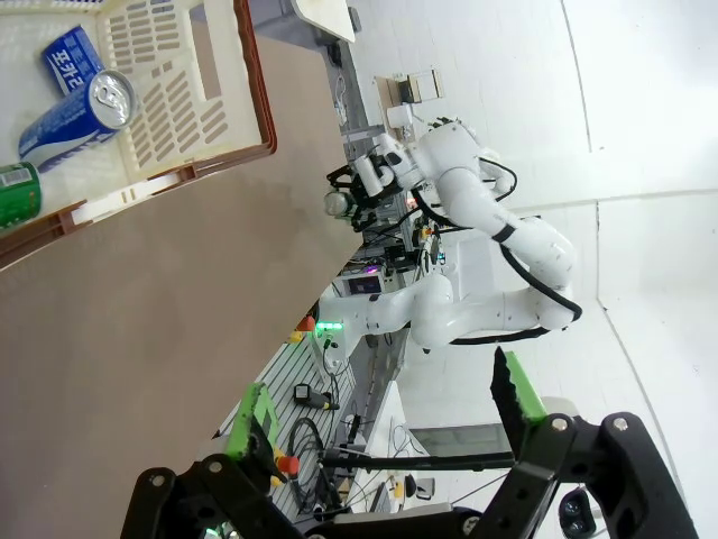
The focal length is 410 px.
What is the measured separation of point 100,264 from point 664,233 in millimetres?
5423

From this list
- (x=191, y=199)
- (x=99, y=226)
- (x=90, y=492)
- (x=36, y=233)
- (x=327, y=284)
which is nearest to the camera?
(x=36, y=233)

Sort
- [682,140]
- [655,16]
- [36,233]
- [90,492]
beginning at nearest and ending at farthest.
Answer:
1. [36,233]
2. [90,492]
3. [655,16]
4. [682,140]

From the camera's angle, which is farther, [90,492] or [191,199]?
[191,199]

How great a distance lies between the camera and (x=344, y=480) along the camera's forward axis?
1105 millimetres

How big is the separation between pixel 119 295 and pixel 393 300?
2.620 feet

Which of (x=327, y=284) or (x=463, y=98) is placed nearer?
(x=327, y=284)

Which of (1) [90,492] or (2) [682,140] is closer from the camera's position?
(1) [90,492]

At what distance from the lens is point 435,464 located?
2.701 ft

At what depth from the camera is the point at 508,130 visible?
13.269 feet

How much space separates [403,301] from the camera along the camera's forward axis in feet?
3.62

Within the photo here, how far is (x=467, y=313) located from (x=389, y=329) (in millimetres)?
229

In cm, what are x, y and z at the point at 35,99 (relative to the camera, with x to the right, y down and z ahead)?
(-32.5, -17.6, 28.4)

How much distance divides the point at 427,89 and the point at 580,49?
2119 mm

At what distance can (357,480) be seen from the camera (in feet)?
3.59

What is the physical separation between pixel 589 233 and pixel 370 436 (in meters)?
4.16

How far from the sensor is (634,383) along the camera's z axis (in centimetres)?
318.6

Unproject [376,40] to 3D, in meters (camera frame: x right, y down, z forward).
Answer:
(0.178, -2.566, 3.948)

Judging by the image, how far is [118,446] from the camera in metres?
0.36

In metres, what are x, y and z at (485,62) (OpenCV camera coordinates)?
(1.323, -2.256, 3.764)

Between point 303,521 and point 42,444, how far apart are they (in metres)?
0.86

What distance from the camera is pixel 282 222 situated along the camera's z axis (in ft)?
2.57

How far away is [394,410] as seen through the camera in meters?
1.49
